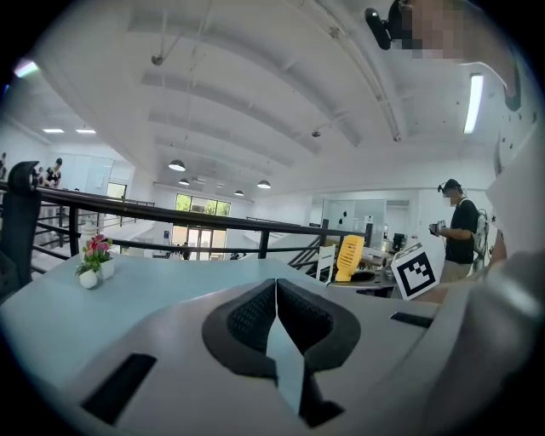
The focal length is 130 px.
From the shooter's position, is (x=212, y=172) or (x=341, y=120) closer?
(x=341, y=120)

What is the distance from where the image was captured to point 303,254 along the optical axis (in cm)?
352.7

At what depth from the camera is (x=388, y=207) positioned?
4.450m

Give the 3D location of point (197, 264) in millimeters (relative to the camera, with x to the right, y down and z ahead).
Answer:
(-423, 269, 634)

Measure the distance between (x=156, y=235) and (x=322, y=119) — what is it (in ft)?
28.515

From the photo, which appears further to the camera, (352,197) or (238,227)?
(352,197)

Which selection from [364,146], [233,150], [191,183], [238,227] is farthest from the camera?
[191,183]

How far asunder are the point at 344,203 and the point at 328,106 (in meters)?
4.097

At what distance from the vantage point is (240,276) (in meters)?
0.608

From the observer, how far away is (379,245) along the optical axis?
156.22 inches

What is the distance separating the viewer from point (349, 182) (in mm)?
3547

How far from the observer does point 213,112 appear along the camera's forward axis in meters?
2.817

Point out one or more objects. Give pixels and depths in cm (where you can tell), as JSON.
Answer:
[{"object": "fan", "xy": [349, 256], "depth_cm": 22.0}, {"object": "person", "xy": [461, 227]}]

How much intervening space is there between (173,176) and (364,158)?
26.337 ft

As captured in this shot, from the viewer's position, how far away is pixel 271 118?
311.0cm

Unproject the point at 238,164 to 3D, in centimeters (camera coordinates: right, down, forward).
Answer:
(-160.8, -232.8, 545.5)

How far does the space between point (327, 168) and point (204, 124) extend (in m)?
4.361

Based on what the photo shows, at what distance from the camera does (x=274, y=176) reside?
21.326 ft
